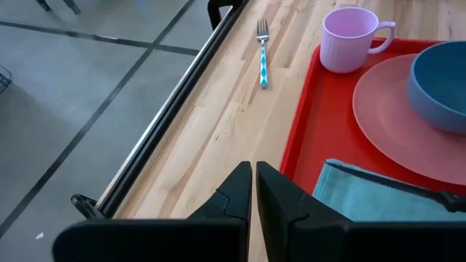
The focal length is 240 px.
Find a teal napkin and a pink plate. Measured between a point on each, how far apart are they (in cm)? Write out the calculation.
Teal napkin: at (365, 200), depth ≈ 32.2 cm
Pink plate: at (426, 149), depth ≈ 34.7 cm
Gap across the image ≈ 12.6 cm
Depth gap = 34.7 - 32.2 = 2.5 cm
Straight-line distance = √(gap across the image² + depth gap²) = √(12.6² + 2.5²) = 12.8 cm
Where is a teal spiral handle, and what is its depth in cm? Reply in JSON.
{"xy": [264, 79], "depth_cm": 47.9}
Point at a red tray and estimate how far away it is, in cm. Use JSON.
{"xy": [325, 137], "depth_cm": 39.2}
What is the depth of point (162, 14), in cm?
246.2
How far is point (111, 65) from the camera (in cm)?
214.0
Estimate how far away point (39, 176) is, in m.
1.58
